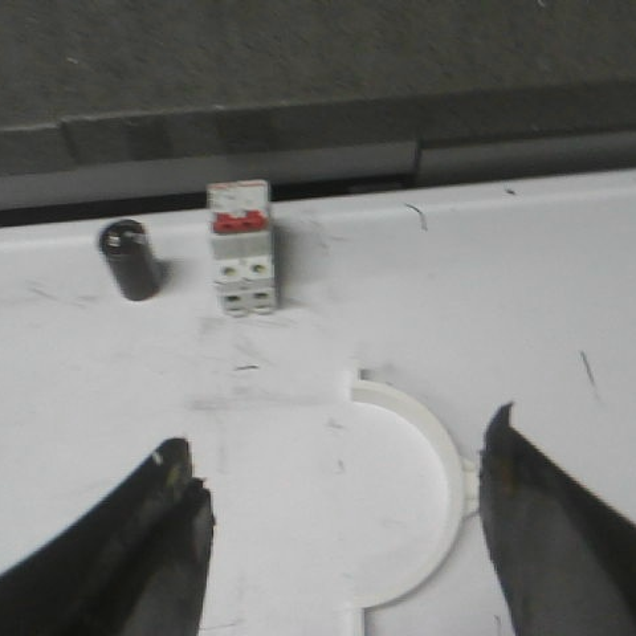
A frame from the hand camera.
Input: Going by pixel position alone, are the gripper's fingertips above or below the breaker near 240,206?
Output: Below
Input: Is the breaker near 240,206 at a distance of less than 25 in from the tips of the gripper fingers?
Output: Yes
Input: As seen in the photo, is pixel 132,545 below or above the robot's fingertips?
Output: Below
